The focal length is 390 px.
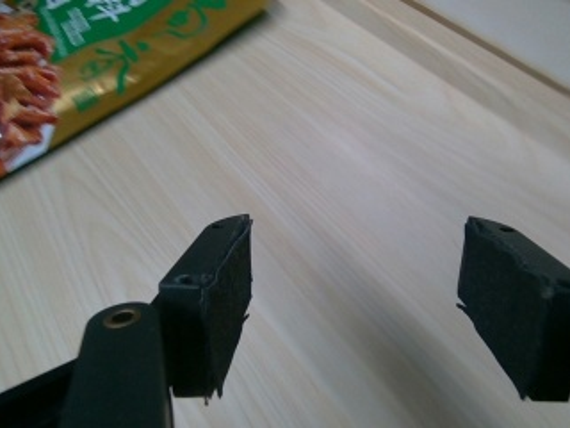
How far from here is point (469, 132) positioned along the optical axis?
174mm

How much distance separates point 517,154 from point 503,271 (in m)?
0.111

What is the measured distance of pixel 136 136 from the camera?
223mm

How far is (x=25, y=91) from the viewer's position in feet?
0.799

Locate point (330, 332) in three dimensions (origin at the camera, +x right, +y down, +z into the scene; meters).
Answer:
(0.018, 0.047, 0.151)

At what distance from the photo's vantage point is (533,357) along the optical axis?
67 millimetres

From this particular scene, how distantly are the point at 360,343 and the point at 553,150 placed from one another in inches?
4.67

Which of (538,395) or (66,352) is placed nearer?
(538,395)

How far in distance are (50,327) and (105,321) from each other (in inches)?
5.62

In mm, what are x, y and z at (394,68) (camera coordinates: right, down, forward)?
(58, -77, 201)

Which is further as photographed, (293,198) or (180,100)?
(180,100)

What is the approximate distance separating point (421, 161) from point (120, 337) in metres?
0.148

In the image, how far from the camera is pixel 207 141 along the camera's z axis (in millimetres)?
209

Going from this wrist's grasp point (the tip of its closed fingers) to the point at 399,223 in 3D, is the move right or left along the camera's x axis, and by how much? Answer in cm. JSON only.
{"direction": "right", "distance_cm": 3.1}

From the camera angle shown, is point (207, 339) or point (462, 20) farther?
point (462, 20)

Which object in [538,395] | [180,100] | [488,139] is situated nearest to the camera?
[538,395]

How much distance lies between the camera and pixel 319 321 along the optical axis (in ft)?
0.505

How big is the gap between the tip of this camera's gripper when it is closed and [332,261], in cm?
5.4

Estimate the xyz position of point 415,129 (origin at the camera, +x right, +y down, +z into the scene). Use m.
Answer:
(0.063, -0.041, 0.182)

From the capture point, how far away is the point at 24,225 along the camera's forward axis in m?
0.215

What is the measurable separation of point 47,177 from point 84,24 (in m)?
0.110

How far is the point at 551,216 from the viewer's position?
0.148m

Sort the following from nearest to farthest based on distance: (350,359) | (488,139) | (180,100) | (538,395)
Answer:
1. (538,395)
2. (350,359)
3. (488,139)
4. (180,100)

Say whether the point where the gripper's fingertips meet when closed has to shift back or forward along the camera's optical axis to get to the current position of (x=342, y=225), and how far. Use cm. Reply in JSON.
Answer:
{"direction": "forward", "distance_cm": 5.8}

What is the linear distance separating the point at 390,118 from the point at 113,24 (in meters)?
0.194

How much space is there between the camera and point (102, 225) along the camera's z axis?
202mm

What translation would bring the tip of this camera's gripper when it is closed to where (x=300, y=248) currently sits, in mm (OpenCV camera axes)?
(-12, 9, 59)
